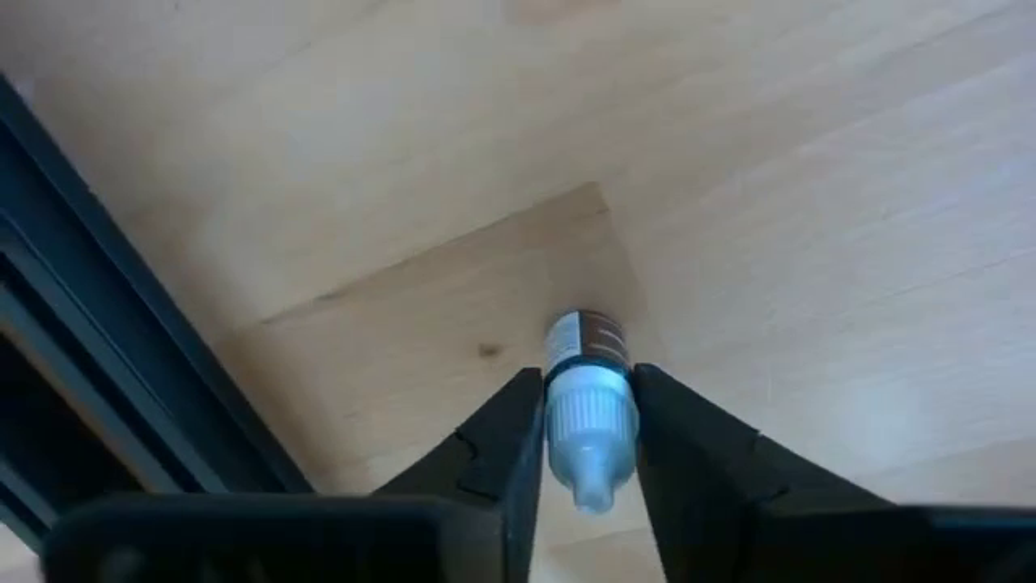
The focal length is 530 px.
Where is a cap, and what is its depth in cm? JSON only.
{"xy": [586, 425], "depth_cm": 8.5}
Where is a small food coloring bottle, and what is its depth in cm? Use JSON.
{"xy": [585, 365], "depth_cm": 9.6}
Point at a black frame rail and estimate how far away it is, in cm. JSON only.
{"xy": [97, 357], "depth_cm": 11.7}
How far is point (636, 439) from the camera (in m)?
0.094
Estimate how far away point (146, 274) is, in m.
0.122
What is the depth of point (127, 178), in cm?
11.4
